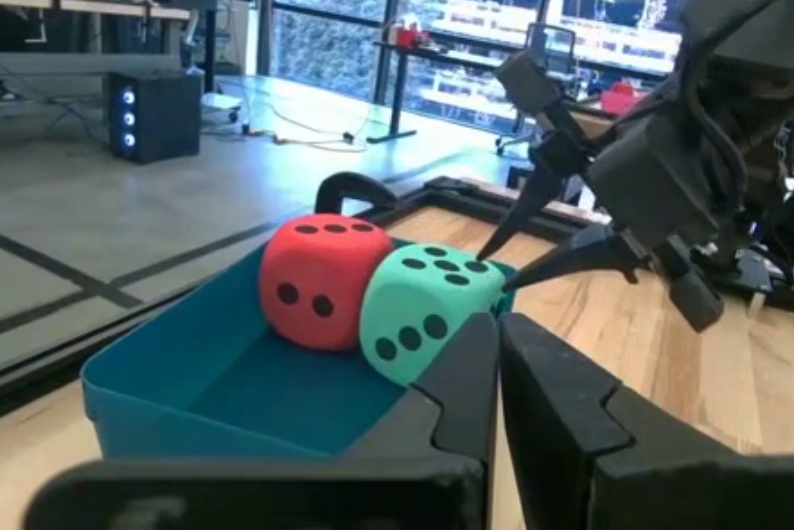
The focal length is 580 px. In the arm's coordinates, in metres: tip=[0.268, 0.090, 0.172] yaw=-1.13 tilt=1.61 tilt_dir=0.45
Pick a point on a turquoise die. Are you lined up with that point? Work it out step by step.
Turquoise die: at (430, 309)
Going straight down, the gripper lands: below the image
Gap right in the image ≈ -0.005 m
Gap up in the image ≈ 0.254 m
Image right, in the arm's axes = (cos(yaw), sin(yaw)) = (cos(-1.13), sin(-1.13)) = (0.427, -0.904)
Image up, in the arm's axes = (-sin(yaw), cos(yaw)) = (0.904, 0.427)
Move = gap right × image right + gap up × image up = -0.005 × (0.427, -0.904) + 0.254 × (0.904, 0.427) = (0.227, 0.113) m
Target = tip + move = (0.268, 0.090) + (0.227, 0.113) = (0.495, 0.203) m
Distance to move = √(0.227² + 0.113²) = 0.254 m
Lined up (within 0.02 m)? 0.254 ≥ 0.02, so no
